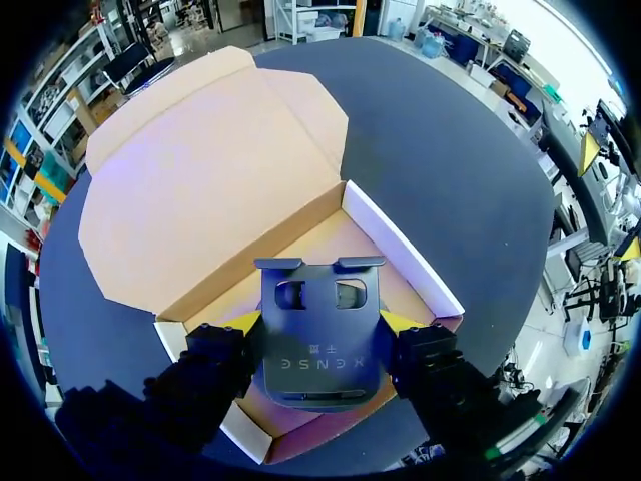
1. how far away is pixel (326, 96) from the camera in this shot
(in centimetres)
14.8 centimetres from the camera.
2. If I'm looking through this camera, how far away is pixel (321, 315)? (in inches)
Somewhere near 3.5 inches.
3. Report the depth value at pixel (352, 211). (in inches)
The depth is 7.0 inches.
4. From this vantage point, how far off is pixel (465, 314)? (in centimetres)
Estimated at 16.0 centimetres.
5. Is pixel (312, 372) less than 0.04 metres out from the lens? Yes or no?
No.
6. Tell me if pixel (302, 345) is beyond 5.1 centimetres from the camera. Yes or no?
Yes.
